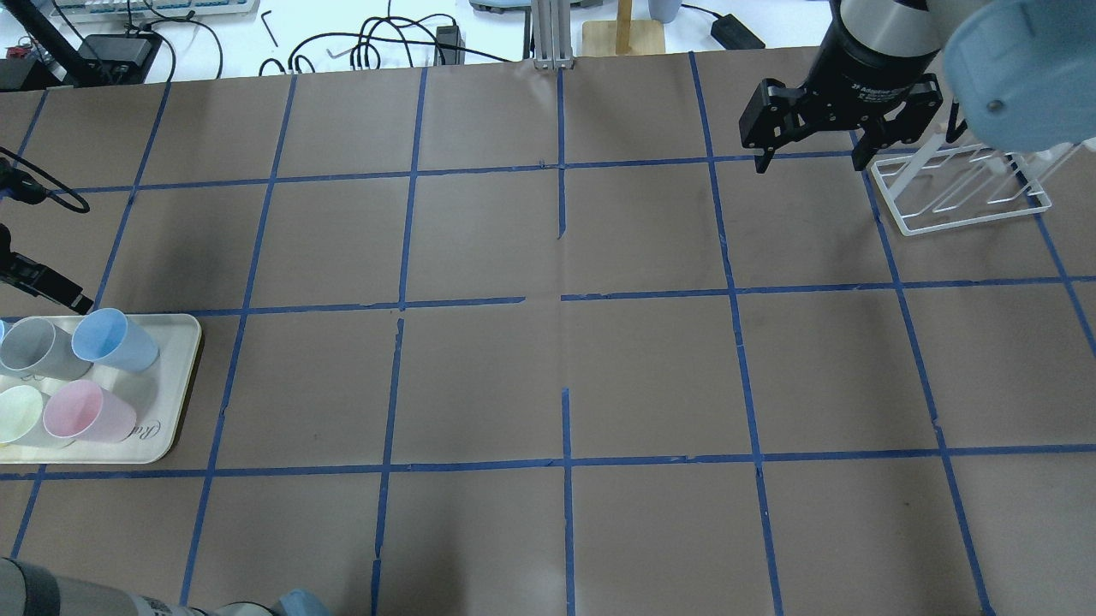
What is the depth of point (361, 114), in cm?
104.8
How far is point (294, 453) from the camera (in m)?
0.807
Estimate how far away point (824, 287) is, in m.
0.867
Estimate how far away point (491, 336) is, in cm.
86.8
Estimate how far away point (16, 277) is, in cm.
66.7
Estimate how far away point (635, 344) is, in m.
0.849
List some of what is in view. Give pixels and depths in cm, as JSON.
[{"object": "aluminium frame post", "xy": [552, 44], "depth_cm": 101.9}, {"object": "pale green cup", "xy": [21, 406], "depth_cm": 80.6}, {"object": "white wire cup rack", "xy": [928, 191], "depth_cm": 91.9}, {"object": "blue cup on desk", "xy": [664, 11], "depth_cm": 117.7}, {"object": "wooden mug tree stand", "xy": [623, 36], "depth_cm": 114.6}, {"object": "black power adapter", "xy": [727, 30], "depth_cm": 116.2}]
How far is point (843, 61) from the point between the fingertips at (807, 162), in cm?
16.1
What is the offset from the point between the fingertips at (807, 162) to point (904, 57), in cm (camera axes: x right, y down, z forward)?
-0.9, -2.8, -17.1
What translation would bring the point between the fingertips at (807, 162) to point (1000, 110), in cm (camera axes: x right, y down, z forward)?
-4.2, 5.0, -30.1
